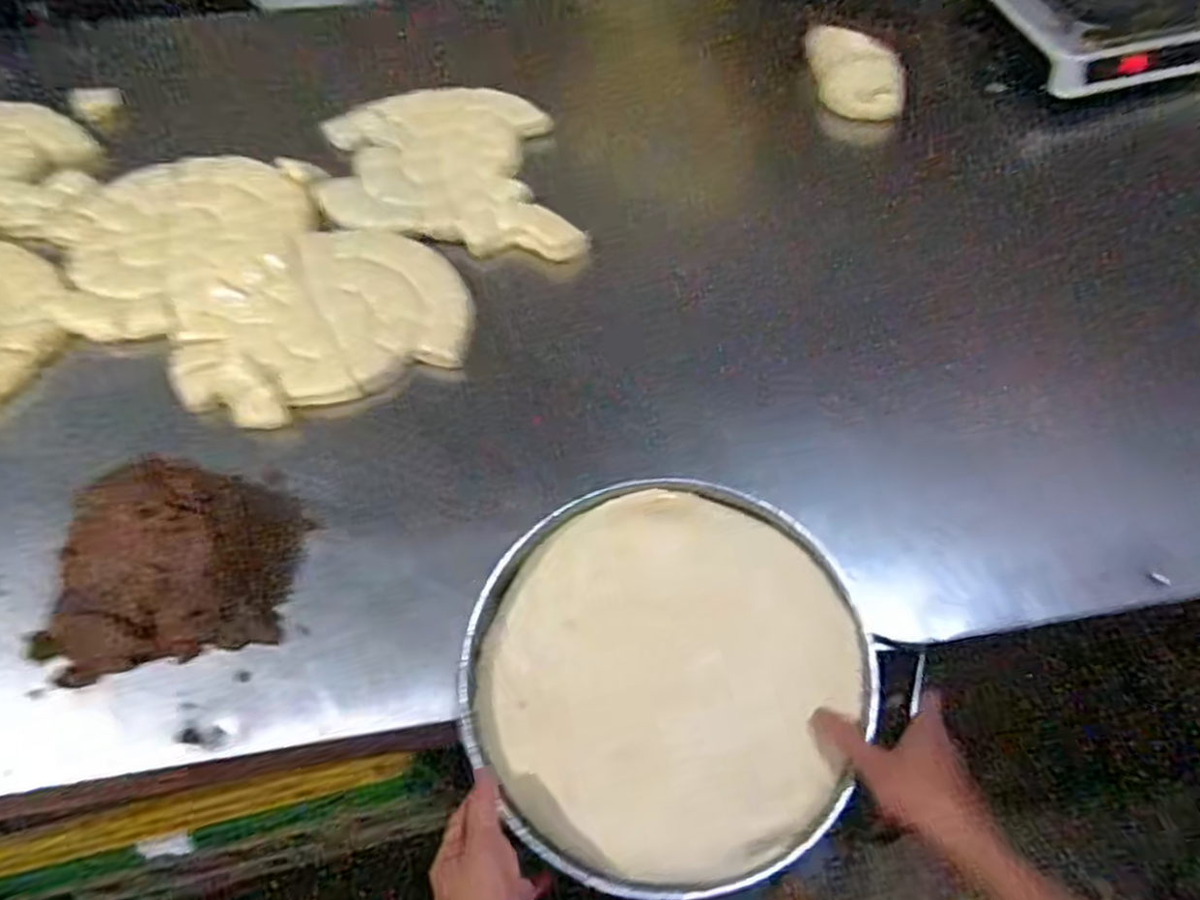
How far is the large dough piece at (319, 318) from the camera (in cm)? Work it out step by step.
Edge pixels: (168, 341), (474, 312)
Real span ≈ 34.6 cm
Apparent span = √((474 - 168)² + (341 - 312)²) = 307 px
Focal length ≈ 740 px
Distance from the camera = focal length × real span / apparent span = 740 × 34.6 / 307 = 83.4 cm
